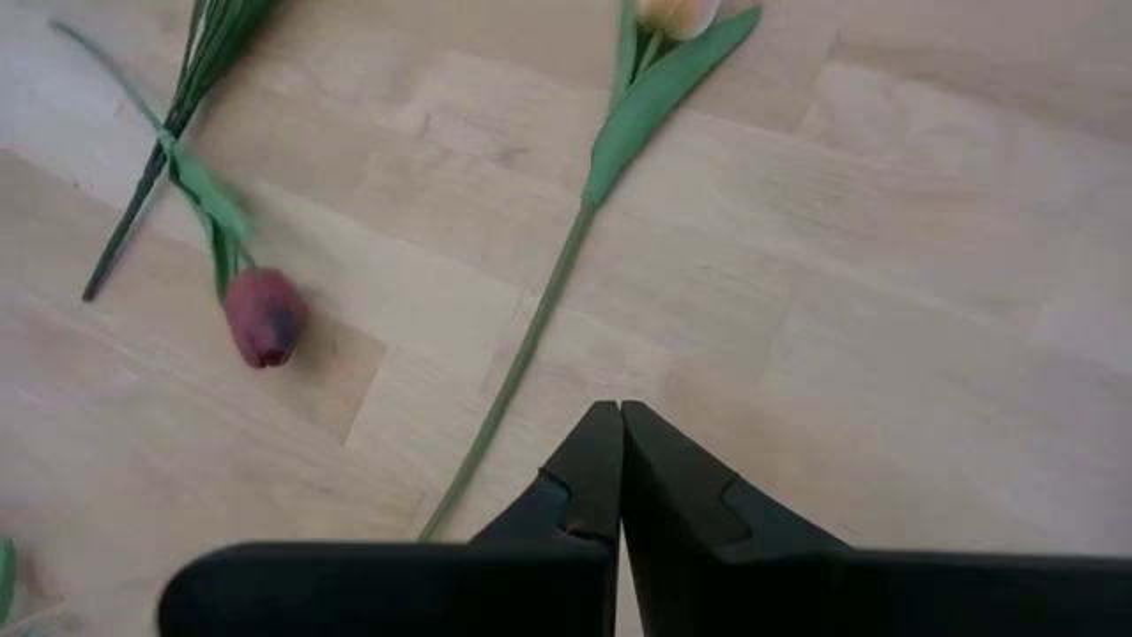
The dark maroon tulip — depth?
A) 112 mm
B) 247 mm
C) 23 mm
D) 51 mm
B
Figure out the length of the dark maroon tulip.
A) 93 mm
B) 44 mm
B
What distance separates the green stem seen at (568,257) from the camera?
A) 133 mm
B) 237 mm
B
